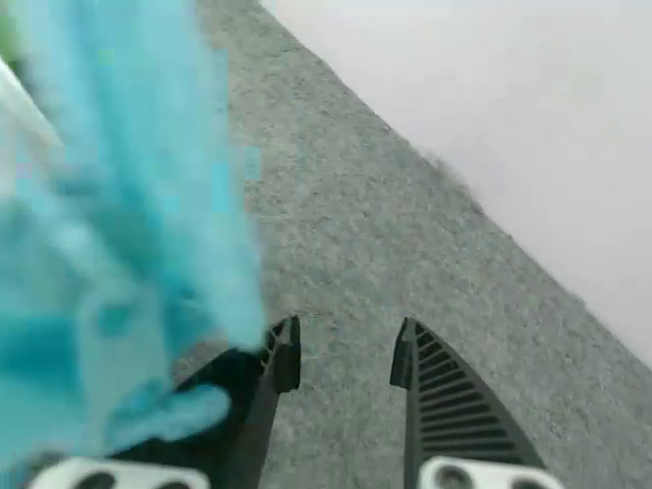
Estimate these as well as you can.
What's the depth to the spot at pixel (498, 455)?

Its depth is about 80 mm.

What's the range from the camera to the spot at pixel (401, 24)?

Looks like 359 mm.

Compare the depth of the spot at pixel (281, 412) and the spot at pixel (396, 318). Which is farther?

The spot at pixel (396, 318), I'd say.

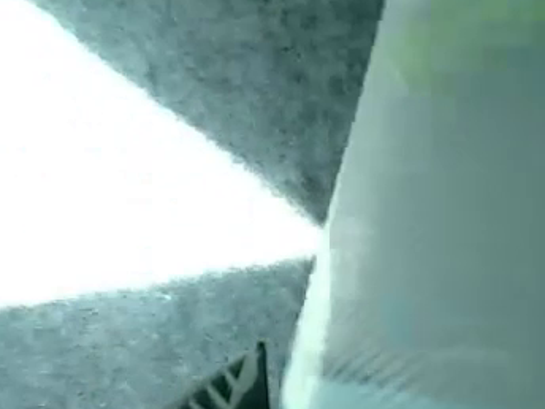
What's the depth to the spot at pixel (240, 45)?

Its depth is about 204 mm.

What's the range from the camera to the spot at pixel (24, 113)?

Looks like 223 mm.

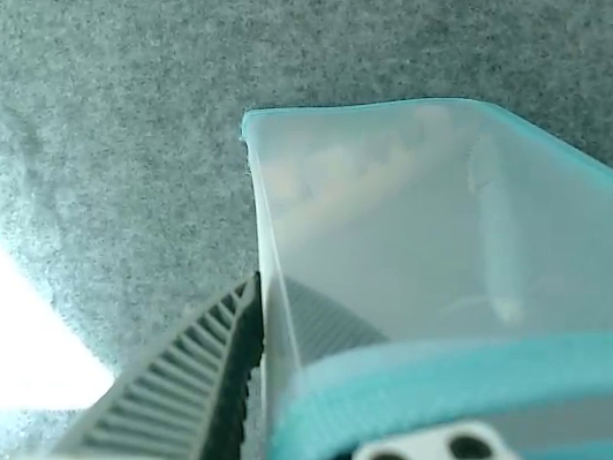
What's the depth to the spot at pixel (95, 206)?

Its depth is about 268 mm.

What's the range from the camera to the spot at pixel (201, 145)?

Looks like 263 mm.

